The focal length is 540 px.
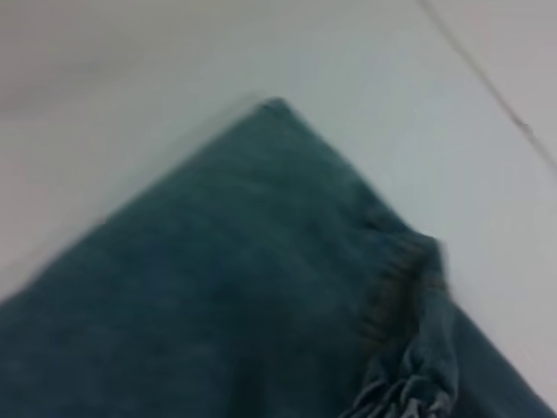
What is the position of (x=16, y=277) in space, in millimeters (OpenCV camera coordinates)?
(-106, 28, 222)

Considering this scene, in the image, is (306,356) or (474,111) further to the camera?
(474,111)

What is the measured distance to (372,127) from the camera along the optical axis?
0.313m

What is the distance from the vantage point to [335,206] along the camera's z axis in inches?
11.11

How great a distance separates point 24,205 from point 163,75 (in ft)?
0.320

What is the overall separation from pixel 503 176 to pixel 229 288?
0.617ft

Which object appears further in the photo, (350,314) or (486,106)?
(486,106)

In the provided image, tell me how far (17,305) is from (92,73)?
0.118 m

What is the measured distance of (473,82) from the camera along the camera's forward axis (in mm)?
355

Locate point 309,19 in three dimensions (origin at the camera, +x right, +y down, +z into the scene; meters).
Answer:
(0.019, -0.116, 0.331)

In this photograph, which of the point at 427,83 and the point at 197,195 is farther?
the point at 427,83

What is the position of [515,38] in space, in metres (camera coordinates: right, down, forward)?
(0.169, -0.121, 0.387)

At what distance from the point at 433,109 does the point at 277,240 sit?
0.463 ft

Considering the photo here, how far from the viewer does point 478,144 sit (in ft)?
1.096

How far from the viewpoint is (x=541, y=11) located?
16.16 inches

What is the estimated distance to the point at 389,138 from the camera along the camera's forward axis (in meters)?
0.314

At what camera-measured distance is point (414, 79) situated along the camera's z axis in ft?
1.114

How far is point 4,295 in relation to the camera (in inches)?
8.62

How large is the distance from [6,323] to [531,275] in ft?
0.873

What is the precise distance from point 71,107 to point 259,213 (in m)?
0.103

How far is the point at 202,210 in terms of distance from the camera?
10.25 inches
